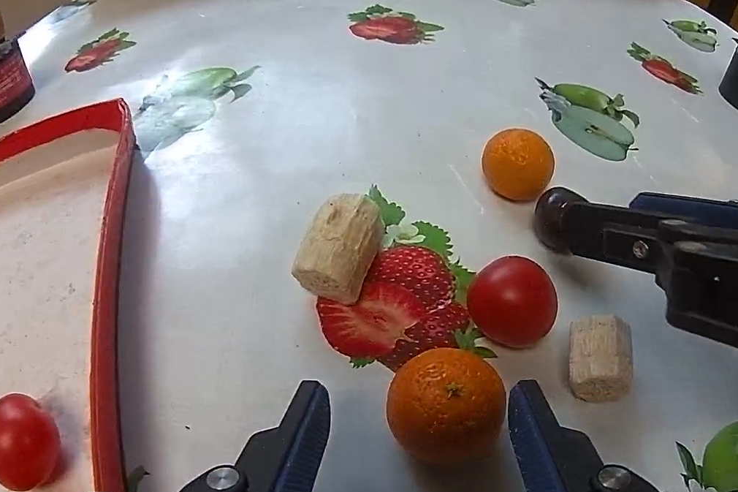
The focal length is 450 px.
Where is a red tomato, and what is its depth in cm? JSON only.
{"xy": [511, 294], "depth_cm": 15.1}
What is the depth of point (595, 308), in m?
0.180
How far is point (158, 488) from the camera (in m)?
0.119
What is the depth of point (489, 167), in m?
0.205
